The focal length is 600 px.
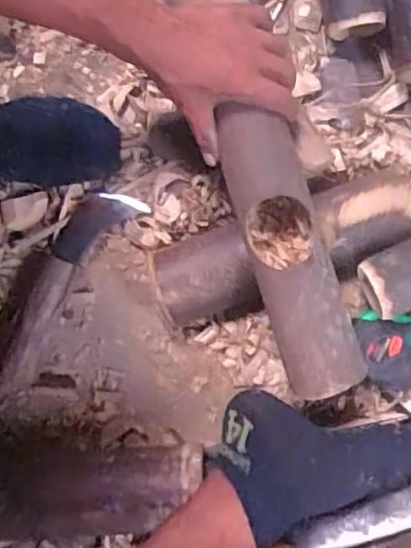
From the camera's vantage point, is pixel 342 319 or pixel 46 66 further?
pixel 46 66

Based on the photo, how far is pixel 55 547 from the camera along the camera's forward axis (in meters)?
0.674

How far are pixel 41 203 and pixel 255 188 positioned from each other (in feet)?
0.797

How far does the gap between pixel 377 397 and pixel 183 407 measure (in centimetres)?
20.5

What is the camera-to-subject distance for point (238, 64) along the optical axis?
50.8cm

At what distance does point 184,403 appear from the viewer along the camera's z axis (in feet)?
2.207

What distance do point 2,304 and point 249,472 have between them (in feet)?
1.012

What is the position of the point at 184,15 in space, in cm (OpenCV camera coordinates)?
(-1.9, -22.1, 48.9)

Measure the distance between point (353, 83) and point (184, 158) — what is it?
0.198m

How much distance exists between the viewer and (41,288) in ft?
2.098

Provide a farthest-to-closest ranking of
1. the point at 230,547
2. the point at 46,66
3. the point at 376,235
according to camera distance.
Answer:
the point at 46,66 > the point at 376,235 > the point at 230,547

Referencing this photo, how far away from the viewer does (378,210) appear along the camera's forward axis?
23.02 inches

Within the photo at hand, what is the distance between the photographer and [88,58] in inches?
25.49

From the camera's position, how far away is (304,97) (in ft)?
2.004

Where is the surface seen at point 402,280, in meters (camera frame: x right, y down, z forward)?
(0.186, 0.006, 0.557)

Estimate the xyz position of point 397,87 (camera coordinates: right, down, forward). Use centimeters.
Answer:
(20.7, -20.0, 60.8)

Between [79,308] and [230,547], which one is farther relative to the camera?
[79,308]

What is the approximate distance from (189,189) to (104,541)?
0.368 meters

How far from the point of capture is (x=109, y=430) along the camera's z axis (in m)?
0.668

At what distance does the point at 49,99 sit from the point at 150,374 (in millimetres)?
313

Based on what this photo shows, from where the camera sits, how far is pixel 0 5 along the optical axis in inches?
16.73

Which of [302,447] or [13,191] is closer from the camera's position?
[302,447]

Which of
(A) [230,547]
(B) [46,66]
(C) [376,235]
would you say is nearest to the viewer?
(A) [230,547]
